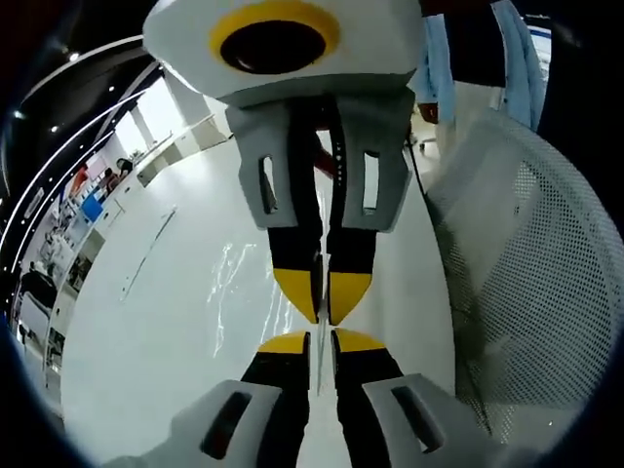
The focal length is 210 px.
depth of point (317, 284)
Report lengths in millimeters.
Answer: 122
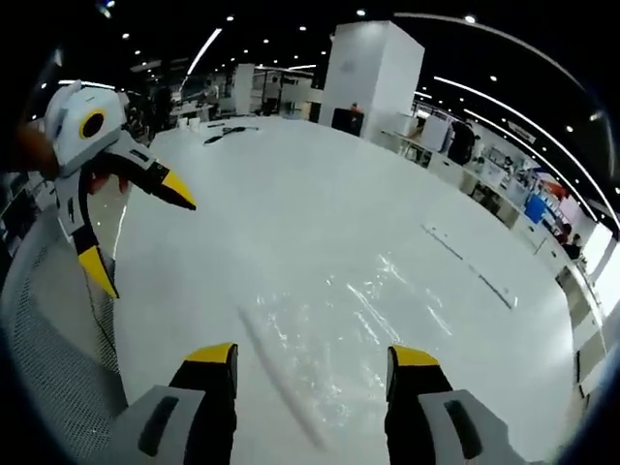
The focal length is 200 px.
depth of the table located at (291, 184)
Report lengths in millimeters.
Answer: 456
